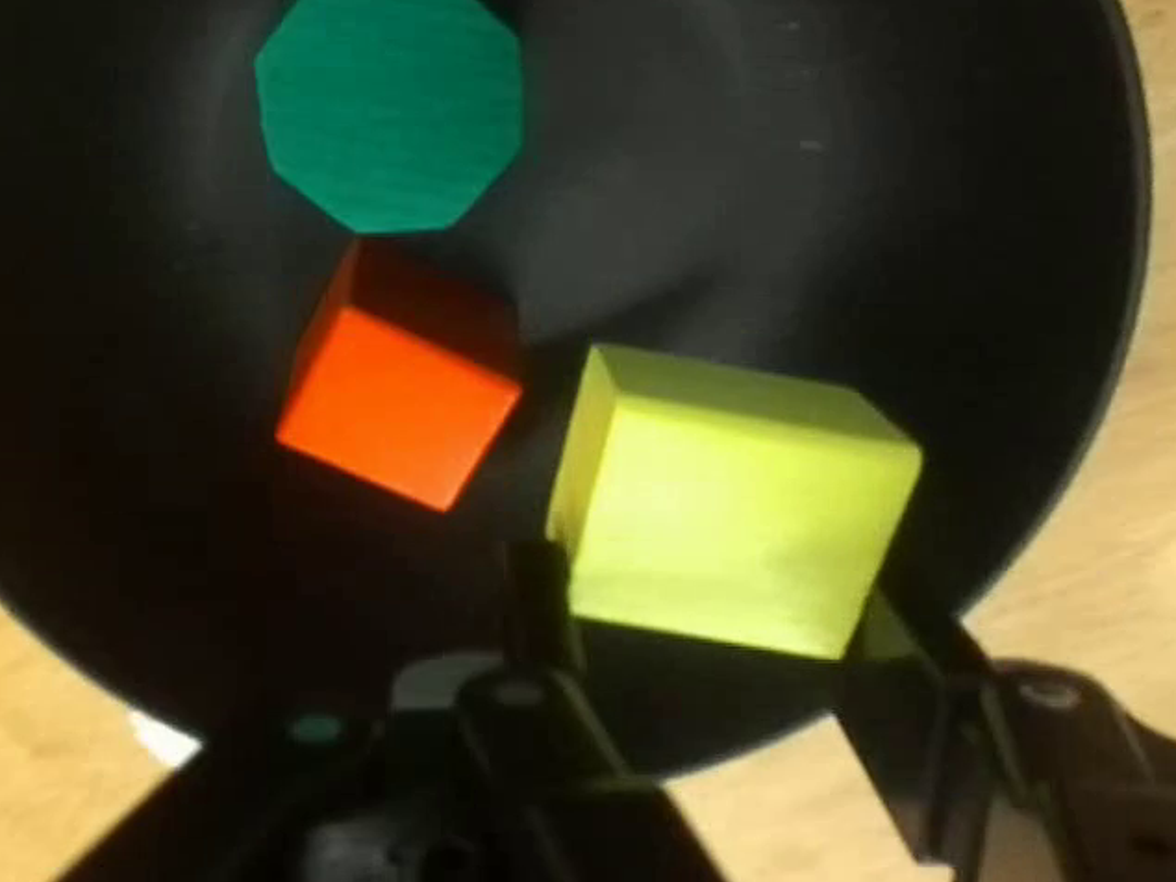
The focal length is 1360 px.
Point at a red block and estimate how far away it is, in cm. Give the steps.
Location: (400, 410)
Opposite edges: (360, 481), (457, 281)
Apparent span = sqrt((457 - 360)^2 + (481 - 281)^2) = 222 px
Physical span ≈ 3.9 cm
Depth = focal length * physical span / apparent span = 1360 * 3.9 / 222 = 23.9 cm
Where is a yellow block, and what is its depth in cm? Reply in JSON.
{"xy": [723, 514], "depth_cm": 15.3}
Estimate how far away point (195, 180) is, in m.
0.232
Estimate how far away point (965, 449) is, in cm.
20.3
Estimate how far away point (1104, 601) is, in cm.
28.5
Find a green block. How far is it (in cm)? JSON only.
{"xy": [389, 108], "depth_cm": 18.9}
